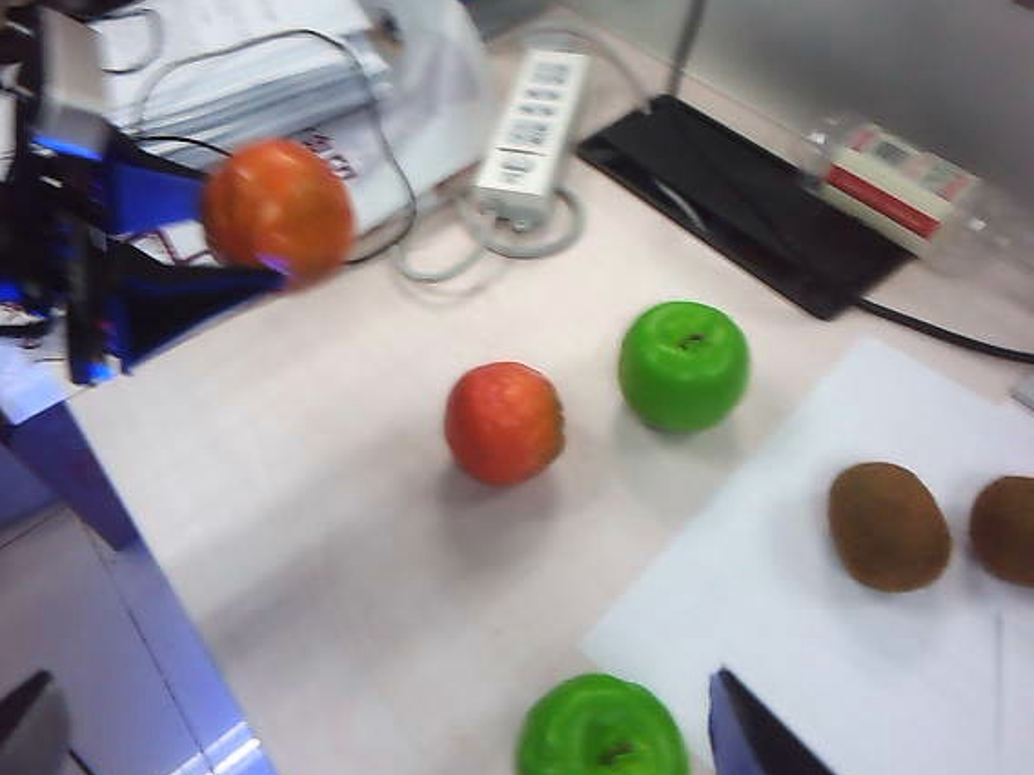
So that the arms' paths don't cross, which object should the right-hand arm in the image handle, the apple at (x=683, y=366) or the power strip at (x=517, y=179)?

The apple.

If the kiwi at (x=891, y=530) were spun around to face directly toward the power strip, which side of the picture would it be facing, left or right?

Left.

Imagine looking back at the camera from the far side of the scene. Would the kiwi be on your right or left compared to the apple?

Left.

If the two objects were actually the same size, which would look smaller in the image, the kiwi or the power strip?

The power strip.

If a point cloud filter discards everything nearer than a cutoff distance, which of the kiwi or the power strip could survive while the other is cut?

The power strip.

Which of the apple or the power strip survives longer if the picture is cropped downward from its top?

The apple.

